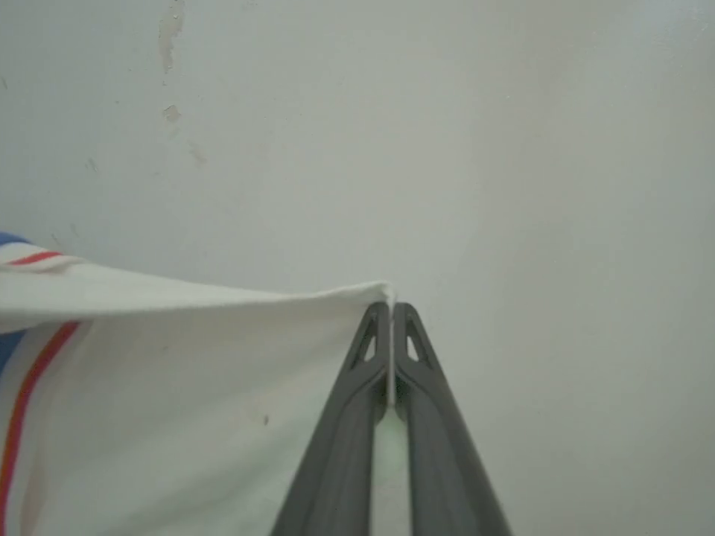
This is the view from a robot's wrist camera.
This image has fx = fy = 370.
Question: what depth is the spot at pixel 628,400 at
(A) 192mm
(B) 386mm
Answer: (B) 386mm

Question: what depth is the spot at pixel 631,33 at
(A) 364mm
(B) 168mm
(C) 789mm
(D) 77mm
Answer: (A) 364mm

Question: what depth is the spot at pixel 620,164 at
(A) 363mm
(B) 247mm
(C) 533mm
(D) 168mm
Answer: (A) 363mm

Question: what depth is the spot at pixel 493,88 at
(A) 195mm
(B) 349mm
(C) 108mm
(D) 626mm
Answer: (B) 349mm

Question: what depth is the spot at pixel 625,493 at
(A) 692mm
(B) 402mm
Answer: (B) 402mm

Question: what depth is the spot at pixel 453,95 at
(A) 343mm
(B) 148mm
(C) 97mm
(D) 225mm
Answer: (A) 343mm

